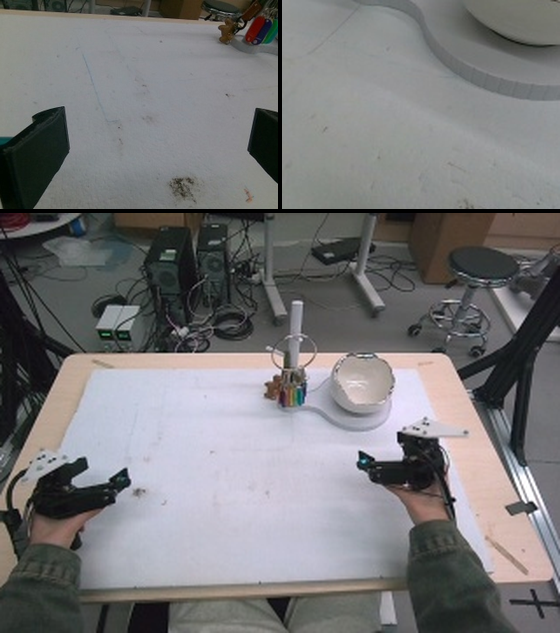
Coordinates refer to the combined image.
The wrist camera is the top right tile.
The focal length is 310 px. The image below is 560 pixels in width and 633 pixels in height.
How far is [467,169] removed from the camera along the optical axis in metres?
0.191

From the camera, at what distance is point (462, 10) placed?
26.6 centimetres

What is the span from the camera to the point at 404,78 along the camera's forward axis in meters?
0.236

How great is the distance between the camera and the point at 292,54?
251 millimetres

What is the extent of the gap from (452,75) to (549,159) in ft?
0.282

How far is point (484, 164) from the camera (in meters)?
0.193

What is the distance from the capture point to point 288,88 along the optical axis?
0.747ft

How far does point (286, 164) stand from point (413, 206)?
0.269 feet

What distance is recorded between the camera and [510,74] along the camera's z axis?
8.75 inches

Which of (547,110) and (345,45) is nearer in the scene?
(547,110)

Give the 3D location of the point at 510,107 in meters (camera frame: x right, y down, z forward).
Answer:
(0.060, 0.002, 0.221)

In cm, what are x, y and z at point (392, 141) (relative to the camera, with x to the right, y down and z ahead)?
(-1.9, 2.4, 20.1)

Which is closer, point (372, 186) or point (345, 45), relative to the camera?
point (372, 186)

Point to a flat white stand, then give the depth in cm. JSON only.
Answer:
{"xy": [516, 61], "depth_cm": 23.0}

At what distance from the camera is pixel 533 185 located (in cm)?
18.6

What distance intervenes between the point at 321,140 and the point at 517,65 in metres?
0.144

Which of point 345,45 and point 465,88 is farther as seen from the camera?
point 345,45
